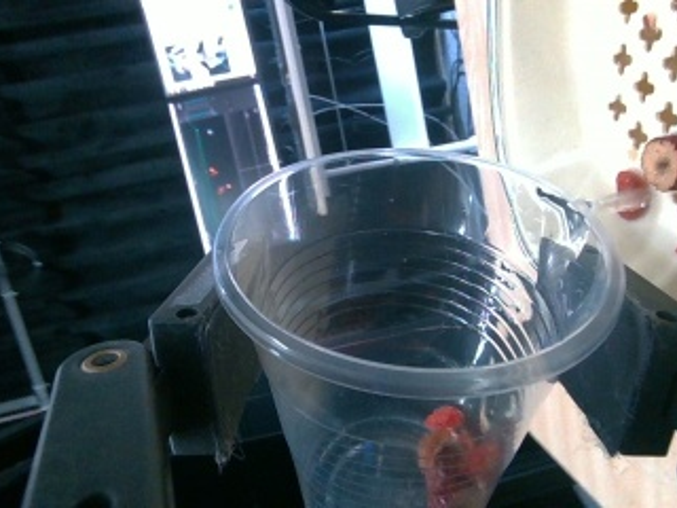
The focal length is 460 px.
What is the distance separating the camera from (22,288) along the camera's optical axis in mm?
2095

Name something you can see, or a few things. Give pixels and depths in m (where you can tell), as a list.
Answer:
- clear plastic cup (411, 318)
- white perforated strainer (570, 96): 0.137 m

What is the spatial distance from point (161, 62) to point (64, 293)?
1096mm

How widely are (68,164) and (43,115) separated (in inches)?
8.39

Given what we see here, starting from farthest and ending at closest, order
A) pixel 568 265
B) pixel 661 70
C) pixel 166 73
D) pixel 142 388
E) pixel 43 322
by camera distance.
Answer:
pixel 43 322, pixel 166 73, pixel 661 70, pixel 568 265, pixel 142 388

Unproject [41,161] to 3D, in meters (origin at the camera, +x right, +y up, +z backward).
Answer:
(-1.243, 0.386, -1.980)

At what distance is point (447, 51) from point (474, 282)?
7.289ft

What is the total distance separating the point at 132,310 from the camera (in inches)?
82.98

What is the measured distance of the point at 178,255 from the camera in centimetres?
204.3

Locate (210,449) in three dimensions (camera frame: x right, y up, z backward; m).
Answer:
(-0.022, -0.033, -0.079)

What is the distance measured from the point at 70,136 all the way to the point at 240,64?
2.534 feet

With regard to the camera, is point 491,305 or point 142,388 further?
point 491,305

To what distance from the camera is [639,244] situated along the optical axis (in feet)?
0.408

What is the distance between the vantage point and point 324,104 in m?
2.008

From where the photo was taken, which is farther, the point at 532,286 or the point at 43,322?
the point at 43,322

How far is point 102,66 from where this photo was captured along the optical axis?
6.261 feet

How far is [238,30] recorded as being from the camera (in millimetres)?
1855

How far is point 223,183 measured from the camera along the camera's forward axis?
194.4cm
